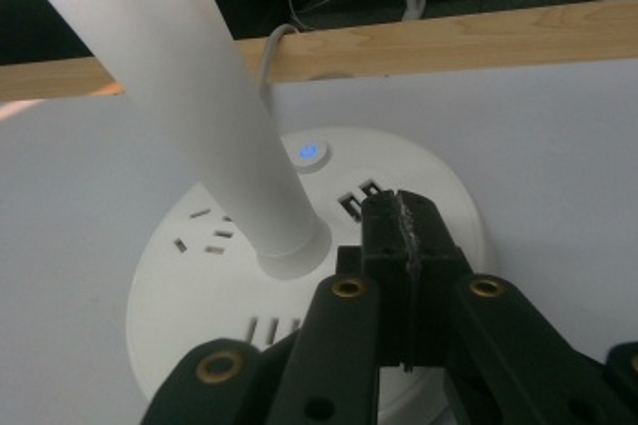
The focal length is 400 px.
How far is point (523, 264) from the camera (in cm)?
13.9
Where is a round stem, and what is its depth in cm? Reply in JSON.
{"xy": [195, 123], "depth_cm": 7.6}
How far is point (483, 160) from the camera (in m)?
0.17
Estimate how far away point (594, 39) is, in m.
0.24
